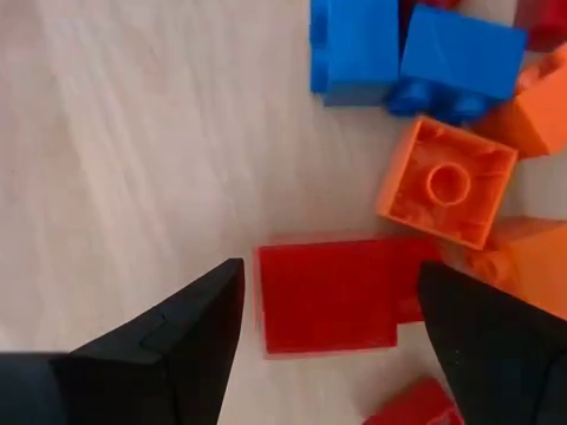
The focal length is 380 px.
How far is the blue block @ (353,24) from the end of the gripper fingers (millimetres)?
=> 74 millimetres.
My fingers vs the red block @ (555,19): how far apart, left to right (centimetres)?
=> 7.1 centimetres to the right.
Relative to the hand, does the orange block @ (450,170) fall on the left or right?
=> Right.
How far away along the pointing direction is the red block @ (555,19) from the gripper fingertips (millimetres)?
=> 36 millimetres.
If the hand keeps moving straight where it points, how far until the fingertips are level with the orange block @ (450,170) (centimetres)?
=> 2.4 centimetres.
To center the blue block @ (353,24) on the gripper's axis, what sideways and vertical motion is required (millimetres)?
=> 6 millimetres to the right, then 70 millimetres up.
